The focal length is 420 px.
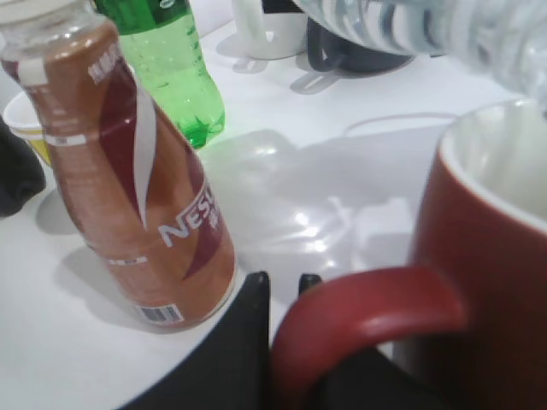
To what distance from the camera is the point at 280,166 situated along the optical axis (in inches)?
11.52

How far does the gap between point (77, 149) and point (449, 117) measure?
9.80 inches

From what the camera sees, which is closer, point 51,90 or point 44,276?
point 51,90

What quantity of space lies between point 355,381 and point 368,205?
0.185 metres

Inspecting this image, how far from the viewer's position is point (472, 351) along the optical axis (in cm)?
7.3

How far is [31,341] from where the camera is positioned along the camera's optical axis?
218 millimetres

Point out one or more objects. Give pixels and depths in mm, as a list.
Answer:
- cup handle (359, 317): 70 mm

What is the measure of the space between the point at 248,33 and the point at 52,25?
33.1 cm

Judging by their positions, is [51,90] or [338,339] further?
[51,90]

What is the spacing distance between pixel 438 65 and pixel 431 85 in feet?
0.117

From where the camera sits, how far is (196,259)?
0.183 m

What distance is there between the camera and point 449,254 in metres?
0.074

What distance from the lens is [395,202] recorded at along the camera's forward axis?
0.245 meters

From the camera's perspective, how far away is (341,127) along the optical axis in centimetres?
31.6

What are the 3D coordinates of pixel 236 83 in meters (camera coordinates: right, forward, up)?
(-0.036, 0.412, 0.105)

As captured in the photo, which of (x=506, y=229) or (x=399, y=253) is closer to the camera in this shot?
(x=506, y=229)

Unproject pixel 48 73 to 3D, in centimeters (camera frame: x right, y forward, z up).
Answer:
(-6.8, 12.8, 3.5)

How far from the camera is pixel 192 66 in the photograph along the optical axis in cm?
30.1
